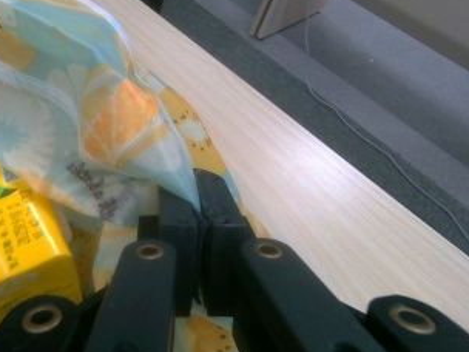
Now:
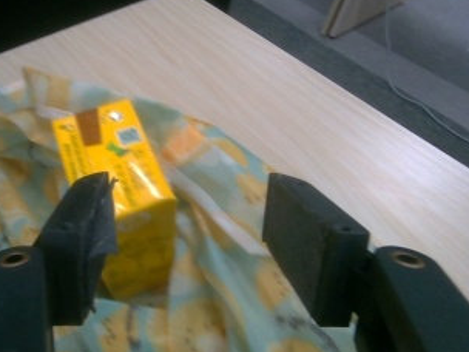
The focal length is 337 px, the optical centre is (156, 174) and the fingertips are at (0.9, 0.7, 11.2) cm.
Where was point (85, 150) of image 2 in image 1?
out of view
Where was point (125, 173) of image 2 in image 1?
[6, 221]
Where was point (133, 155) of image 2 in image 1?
[18, 195]
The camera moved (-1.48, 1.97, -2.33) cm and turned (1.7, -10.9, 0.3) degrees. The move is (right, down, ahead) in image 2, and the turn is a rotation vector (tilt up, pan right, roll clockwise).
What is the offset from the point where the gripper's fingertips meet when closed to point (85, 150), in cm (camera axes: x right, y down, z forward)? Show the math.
Same point in image 1: out of view, so can't triangulate
Estimated depth ~ 14.9 cm
Right of the camera = (x - centre x) * depth / focal length = (85 - 156) * 14.9 / 337 = -3.1 cm
Down from the camera = (y - centre y) * depth / focal length = (150 - 174) * 14.9 / 337 = -1.1 cm
From the fingertips = (right, down, depth) - fingertips = (-3.1, -1.1, 14.9) - (0.9, 0.7, 11.2) = (-4.0, -1.8, 3.7) cm
Between the fingers? no
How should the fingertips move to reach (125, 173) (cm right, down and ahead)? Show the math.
Same point in image 1: (6, 221)
Lens distortion: small
Without the rotation = (6, 221) rotated by (-1.7, 10.9, -0.3) degrees = (77, 229)
Shift in y = 229 - 173 = 56 px
Pixels from centre = 229 - 174 = 55 px
Depth = (focal length * move down - pixels from centre * move ahead) / shift = (337 * 1.97 - 55 * (-2.33)) / 56 = (663.89 - (-128.15)) / 56 = 792.04 / 56 = 14.1 cm
Right of the camera = (x - centre x) * depth / focal length = (125 - 156) * 14.1 / 337 = -1.3 cm
Down from the camera = (y - centre y) * depth / focal length = (173 - 174) * 14.1 / 337 = 0.0 cm
From the fingertips = (right, down, depth) - fingertips = (-1.3, 0.0, 14.1) - (0.9, 0.7, 11.2) = (-2.2, -0.7, 2.9) cm
Between the fingers? no
